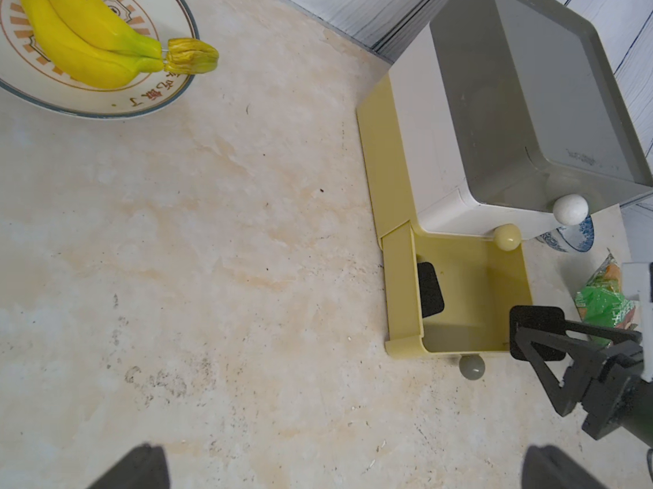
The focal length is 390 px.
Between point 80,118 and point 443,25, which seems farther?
point 443,25

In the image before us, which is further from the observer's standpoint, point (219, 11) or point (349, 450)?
point (219, 11)

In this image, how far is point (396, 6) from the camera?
53.2cm

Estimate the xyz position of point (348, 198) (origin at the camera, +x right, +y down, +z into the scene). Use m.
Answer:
(0.028, -0.051, 0.463)

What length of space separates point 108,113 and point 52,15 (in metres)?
0.076

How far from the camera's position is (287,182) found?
1.399ft

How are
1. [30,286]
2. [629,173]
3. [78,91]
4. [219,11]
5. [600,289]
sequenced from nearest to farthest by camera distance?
[30,286]
[78,91]
[629,173]
[219,11]
[600,289]

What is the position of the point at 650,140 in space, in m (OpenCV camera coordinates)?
(0.643, -0.194, 0.753)

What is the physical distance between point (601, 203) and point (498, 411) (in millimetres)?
265

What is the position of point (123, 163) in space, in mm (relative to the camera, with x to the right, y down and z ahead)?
(-181, -67, 346)

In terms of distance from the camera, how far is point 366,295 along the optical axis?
43.4 centimetres

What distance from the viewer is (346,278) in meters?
0.428

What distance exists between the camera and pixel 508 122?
297mm

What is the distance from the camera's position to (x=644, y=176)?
0.377 metres

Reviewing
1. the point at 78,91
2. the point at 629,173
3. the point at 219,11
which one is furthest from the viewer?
the point at 219,11

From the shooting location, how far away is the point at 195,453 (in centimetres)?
31.0

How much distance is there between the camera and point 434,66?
0.380 metres

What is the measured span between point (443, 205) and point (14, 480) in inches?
14.61

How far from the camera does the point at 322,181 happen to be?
0.451 meters

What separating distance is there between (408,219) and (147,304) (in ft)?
0.839

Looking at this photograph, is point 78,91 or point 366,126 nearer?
point 78,91

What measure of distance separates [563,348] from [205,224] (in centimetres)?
33.7

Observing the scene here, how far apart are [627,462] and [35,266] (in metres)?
0.788
